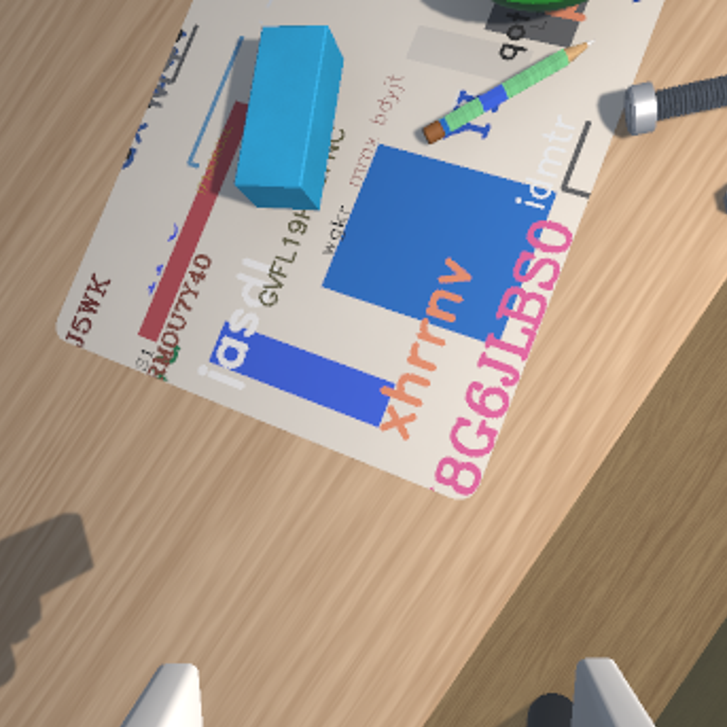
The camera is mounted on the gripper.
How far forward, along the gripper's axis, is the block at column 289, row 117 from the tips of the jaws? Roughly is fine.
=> 0.31 m.
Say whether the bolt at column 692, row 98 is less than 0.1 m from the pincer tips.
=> No.
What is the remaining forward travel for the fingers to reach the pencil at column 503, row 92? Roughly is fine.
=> 0.31 m.
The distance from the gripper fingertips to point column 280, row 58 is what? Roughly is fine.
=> 0.37 m.
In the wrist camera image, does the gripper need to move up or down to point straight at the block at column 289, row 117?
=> Up.
